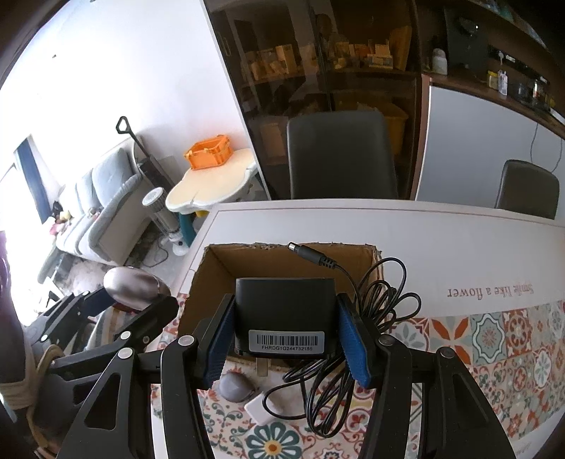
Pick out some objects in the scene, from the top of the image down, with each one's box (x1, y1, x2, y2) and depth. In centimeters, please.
1. black chair: [287, 111, 398, 199]; 70.2 cm
2. orange plastic basket: [184, 135, 233, 169]; 123.3 cm
3. white plastic object: [166, 148, 257, 214]; 118.8 cm
4. white tower fan: [142, 187, 189, 256]; 139.8 cm
5. cardboard box: [178, 243, 380, 336]; 31.3 cm
6. gray computer mouse: [218, 371, 255, 403]; 27.6 cm
7. white plastic object: [244, 393, 282, 425]; 24.9 cm

